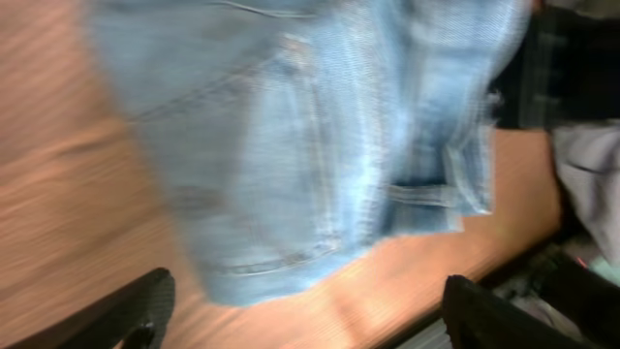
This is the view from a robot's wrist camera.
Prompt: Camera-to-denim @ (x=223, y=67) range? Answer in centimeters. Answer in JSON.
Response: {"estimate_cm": 22.6}

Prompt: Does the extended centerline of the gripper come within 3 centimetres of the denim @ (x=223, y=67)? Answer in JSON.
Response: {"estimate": false}

